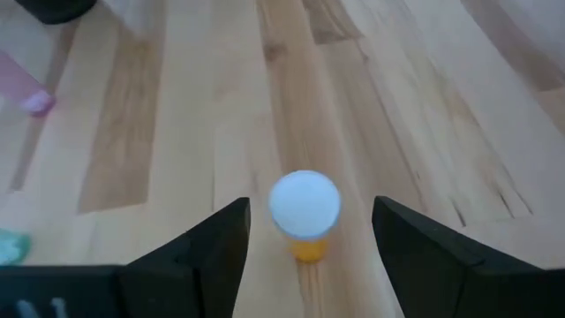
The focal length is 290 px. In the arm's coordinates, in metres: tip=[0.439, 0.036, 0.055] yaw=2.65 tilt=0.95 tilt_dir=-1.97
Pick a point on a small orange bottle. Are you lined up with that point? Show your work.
Small orange bottle: pixel (305, 200)
Spot straight below the gripper: (315, 209)
Offset right in the image ≈ -0.003 m
Offset up in the image ≈ 0.002 m
Image right, in the arm's axes = (cos(yaw), sin(yaw)) = (cos(2.65), sin(2.65)) = (-0.882, 0.472)
Image up, in the arm's axes = (-sin(yaw), cos(yaw)) = (-0.472, -0.882)
Move = offset right × image right + offset up × image up = -0.003 × (-0.882, 0.472) + 0.002 × (-0.472, -0.882) = (0.002, -0.003) m
New position = tip + move = (0.439, 0.036) + (0.002, -0.003) = (0.441, 0.033) m
Length of the move = √(0.002² + (-0.003)²) = 0.004 m
Lined up (within 0.02 m)? 0.004 < 0.02, so yes
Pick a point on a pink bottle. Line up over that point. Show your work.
Pink bottle: pixel (22, 89)
Spot straight below the gripper: (315, 209)
Offset right in the image ≈ -0.212 m
Offset up in the image ≈ 0.116 m
Image right, in the arm's axes = (cos(yaw), sin(yaw)) = (cos(2.65), sin(2.65)) = (-0.882, 0.472)
Image up, in the arm's axes = (-sin(yaw), cos(yaw)) = (-0.472, -0.882)
Move = offset right × image right + offset up × image up = -0.212 × (-0.882, 0.472) + 0.116 × (-0.472, -0.882) = (0.132, -0.202) m
New position = tip + move = (0.439, 0.036) + (0.132, -0.202) = (0.571, -0.166) m
Length of the move = √(0.132² + (-0.202)²) = 0.241 m
Lined up before moving (within 0.02 m)? 0.241 ≥ 0.02, so no
